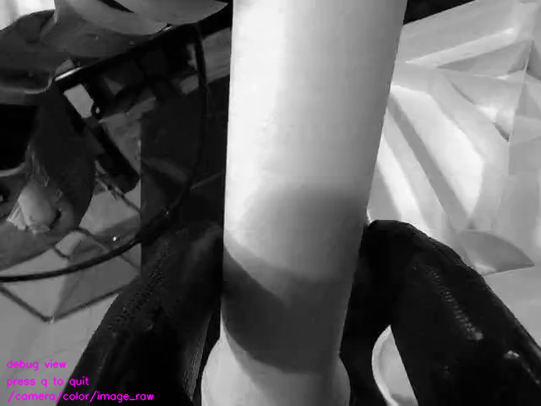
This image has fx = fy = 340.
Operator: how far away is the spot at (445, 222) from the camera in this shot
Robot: 27.4 cm.
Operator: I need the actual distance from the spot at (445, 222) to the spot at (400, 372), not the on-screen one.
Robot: 14.1 cm.
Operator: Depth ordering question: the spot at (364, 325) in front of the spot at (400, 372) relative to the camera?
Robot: No.
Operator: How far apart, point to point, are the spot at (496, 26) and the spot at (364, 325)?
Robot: 49.8 cm.
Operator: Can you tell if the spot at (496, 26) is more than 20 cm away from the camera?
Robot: Yes.
